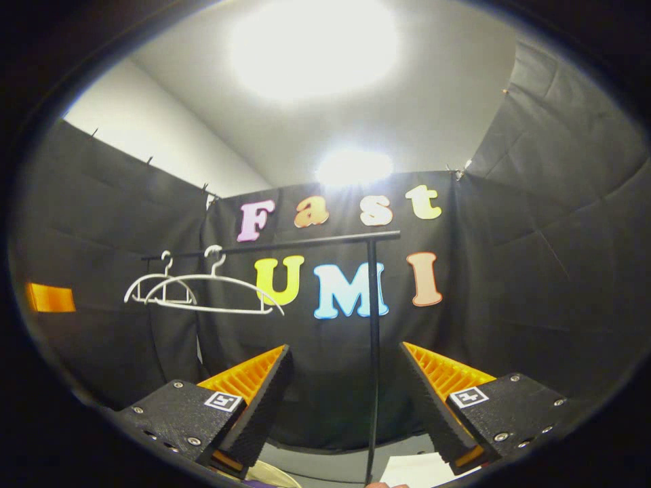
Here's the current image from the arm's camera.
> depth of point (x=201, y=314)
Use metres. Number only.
1.2
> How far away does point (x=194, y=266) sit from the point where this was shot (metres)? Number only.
1.4
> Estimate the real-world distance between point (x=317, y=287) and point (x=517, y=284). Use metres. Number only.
0.9
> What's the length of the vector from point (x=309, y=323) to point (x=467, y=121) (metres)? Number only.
2.9
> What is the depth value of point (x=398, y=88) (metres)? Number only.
1.6
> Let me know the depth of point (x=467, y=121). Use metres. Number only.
1.8
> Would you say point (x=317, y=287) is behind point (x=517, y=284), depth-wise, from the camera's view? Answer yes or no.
yes
